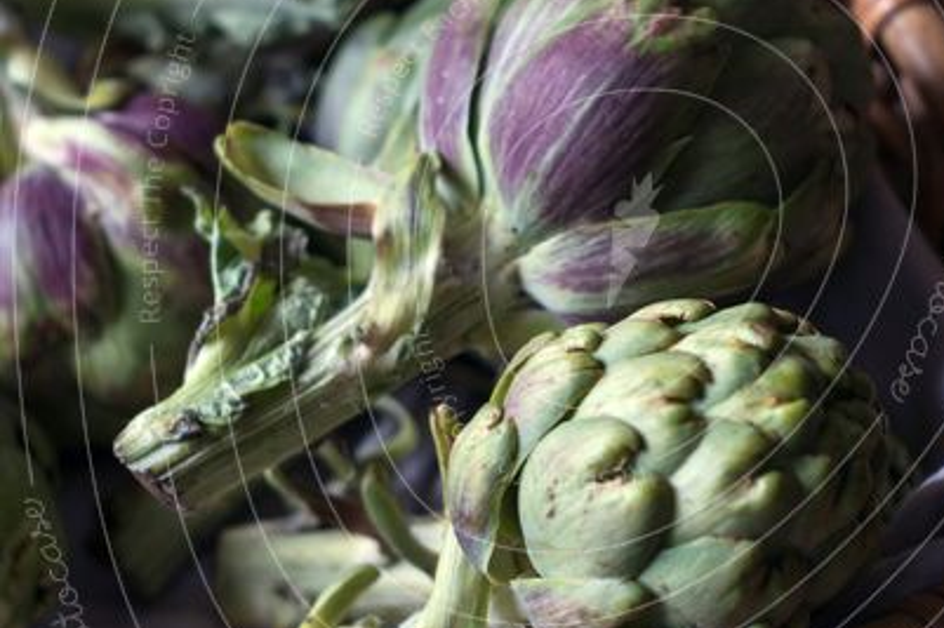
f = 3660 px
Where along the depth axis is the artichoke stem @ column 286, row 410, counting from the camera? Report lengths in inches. Roughly 28.0in.
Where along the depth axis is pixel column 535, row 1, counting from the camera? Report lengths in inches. Roughly 28.6in.
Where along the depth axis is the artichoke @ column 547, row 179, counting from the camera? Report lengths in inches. Roughly 27.8in.
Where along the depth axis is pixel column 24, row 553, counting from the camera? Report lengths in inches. Roughly 28.7in.
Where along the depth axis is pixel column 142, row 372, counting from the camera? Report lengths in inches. Roughly 29.3in.
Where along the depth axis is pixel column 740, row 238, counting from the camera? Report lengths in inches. Roughly 27.9in.
